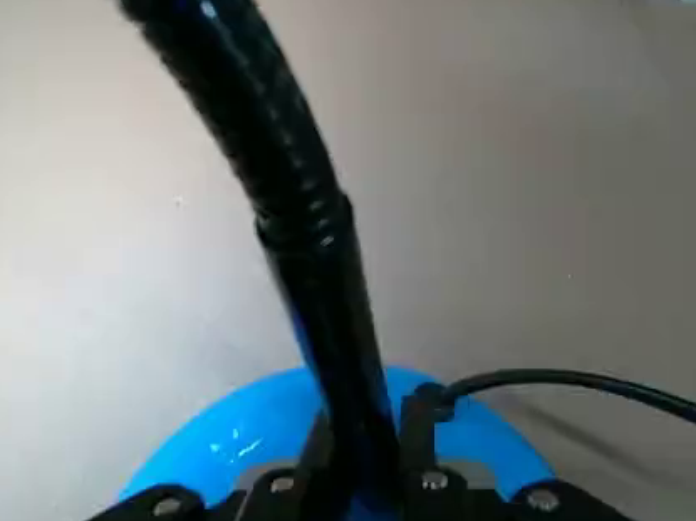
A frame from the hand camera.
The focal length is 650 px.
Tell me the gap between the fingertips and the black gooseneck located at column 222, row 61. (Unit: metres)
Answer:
~0.118 m.
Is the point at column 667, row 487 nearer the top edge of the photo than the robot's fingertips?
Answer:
No.
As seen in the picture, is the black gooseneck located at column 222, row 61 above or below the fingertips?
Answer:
Above.
